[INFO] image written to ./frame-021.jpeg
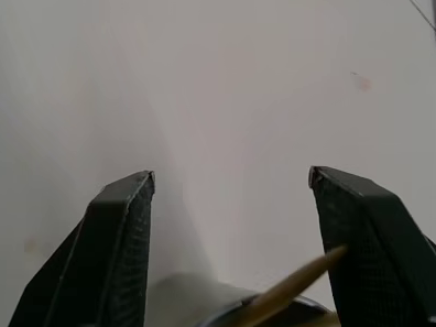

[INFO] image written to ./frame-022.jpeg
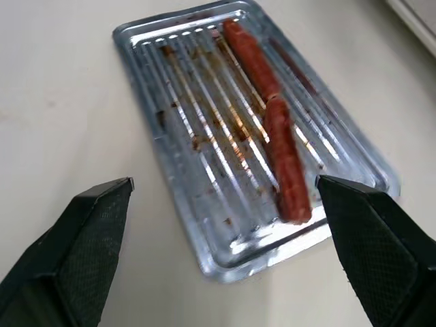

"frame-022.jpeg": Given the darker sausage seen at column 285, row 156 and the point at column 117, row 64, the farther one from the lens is the point at column 117, row 64.
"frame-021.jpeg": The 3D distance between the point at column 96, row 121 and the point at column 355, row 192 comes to 14.6 cm.
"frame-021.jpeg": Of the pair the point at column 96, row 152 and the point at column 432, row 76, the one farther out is the point at column 432, row 76.
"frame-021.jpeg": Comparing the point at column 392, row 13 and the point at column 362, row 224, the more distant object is the point at column 392, row 13.
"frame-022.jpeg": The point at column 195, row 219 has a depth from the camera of 16.4 cm.
